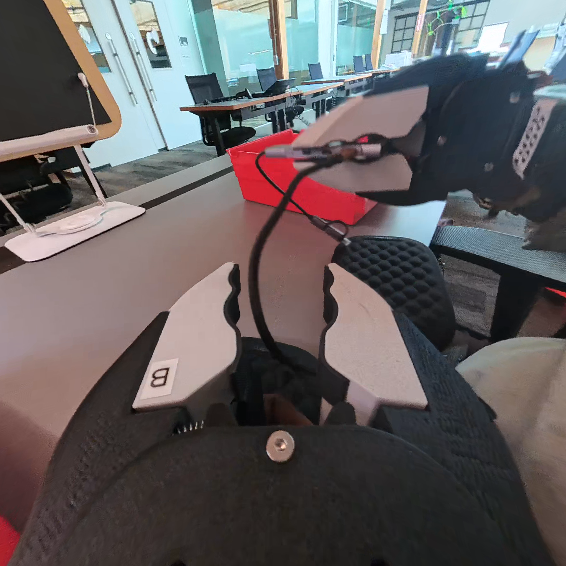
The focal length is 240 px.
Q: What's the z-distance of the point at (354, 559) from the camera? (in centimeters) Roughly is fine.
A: 4 cm
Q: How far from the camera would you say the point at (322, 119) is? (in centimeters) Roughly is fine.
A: 17 cm
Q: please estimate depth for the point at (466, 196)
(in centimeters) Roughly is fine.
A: 201 cm
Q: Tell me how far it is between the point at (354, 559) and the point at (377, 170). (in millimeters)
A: 203 mm
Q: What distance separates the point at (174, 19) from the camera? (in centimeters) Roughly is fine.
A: 409 cm
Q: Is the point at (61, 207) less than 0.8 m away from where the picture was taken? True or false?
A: False
